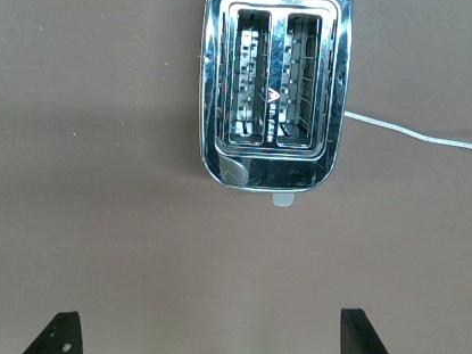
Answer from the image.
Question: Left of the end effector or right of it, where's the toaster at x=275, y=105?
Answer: Hmm, right.

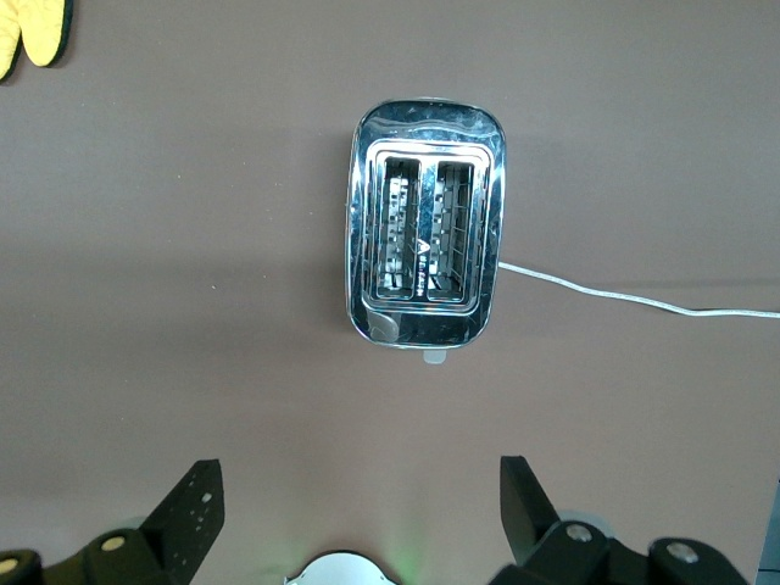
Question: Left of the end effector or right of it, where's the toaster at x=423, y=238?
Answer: Hmm, right.

